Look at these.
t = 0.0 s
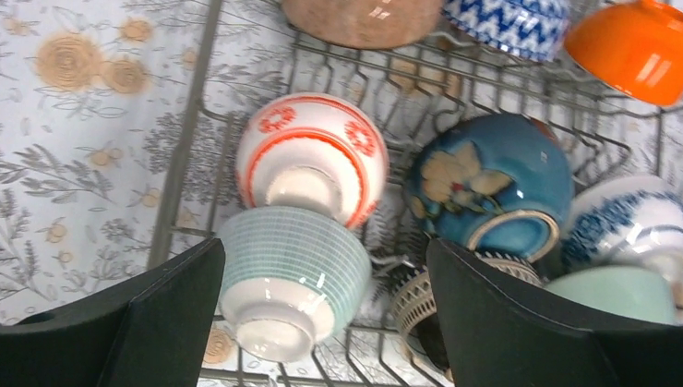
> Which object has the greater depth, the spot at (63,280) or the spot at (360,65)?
Comparing the spot at (63,280) with the spot at (360,65), the object at greater depth is the spot at (360,65).
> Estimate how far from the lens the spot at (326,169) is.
The camera sees the spot at (326,169) at a depth of 24.7 centimetres.
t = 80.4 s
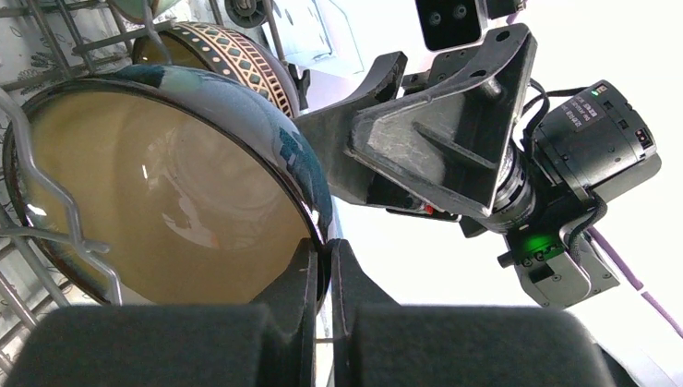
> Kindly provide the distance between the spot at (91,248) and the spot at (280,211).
The actual distance between the spot at (91,248) and the spot at (280,211) is close to 7.7 centimetres.
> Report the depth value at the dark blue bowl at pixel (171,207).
From the viewpoint of this photo, the dark blue bowl at pixel (171,207) is 16.5 centimetres away.
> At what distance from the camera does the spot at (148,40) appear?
The spot at (148,40) lies at roughly 19.6 centimetres from the camera.
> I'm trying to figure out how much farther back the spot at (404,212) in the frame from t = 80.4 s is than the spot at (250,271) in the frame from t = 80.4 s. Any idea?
The depth gap between the spot at (250,271) in the frame from t = 80.4 s and the farther spot at (404,212) in the frame from t = 80.4 s is 6.5 centimetres.
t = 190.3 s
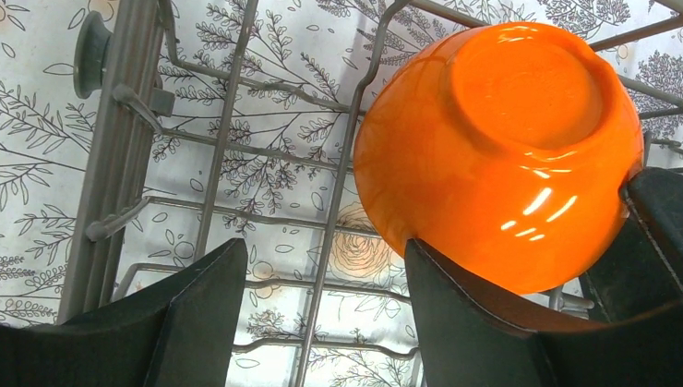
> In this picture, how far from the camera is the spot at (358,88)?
The spot at (358,88) is at a depth of 19.5 centimetres.
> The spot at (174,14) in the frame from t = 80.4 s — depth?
The photo places the spot at (174,14) in the frame from t = 80.4 s at a depth of 30.8 centimetres.
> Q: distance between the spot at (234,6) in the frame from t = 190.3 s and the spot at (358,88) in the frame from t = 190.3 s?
The segment joining the spot at (234,6) in the frame from t = 190.3 s and the spot at (358,88) in the frame from t = 190.3 s has a length of 6.7 centimetres.
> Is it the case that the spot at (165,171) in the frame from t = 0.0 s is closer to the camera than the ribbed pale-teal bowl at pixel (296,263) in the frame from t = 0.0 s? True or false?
false
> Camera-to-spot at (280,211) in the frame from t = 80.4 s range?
Relative to the camera, the spot at (280,211) in the frame from t = 80.4 s sits at a depth of 15.4 centimetres.
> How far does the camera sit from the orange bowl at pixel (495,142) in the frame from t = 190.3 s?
The distance between the lens and the orange bowl at pixel (495,142) in the frame from t = 190.3 s is 12.2 centimetres.
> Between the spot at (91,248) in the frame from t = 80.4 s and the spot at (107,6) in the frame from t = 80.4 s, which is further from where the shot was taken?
Of the spot at (107,6) in the frame from t = 80.4 s and the spot at (91,248) in the frame from t = 80.4 s, the one with the larger depth is the spot at (107,6) in the frame from t = 80.4 s.
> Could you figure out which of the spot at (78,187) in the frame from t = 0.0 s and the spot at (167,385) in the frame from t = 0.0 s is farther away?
Comparing the spot at (167,385) in the frame from t = 0.0 s and the spot at (78,187) in the frame from t = 0.0 s, the more distant object is the spot at (78,187) in the frame from t = 0.0 s.
